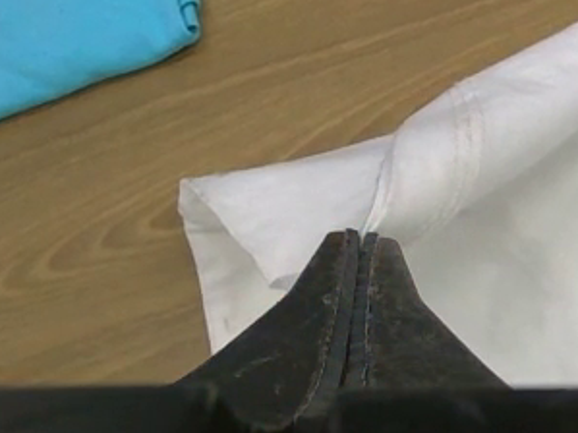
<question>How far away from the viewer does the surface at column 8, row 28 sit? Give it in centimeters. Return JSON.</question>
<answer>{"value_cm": 38.7}</answer>
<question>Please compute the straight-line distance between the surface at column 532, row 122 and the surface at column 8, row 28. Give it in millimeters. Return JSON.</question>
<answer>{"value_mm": 268}</answer>
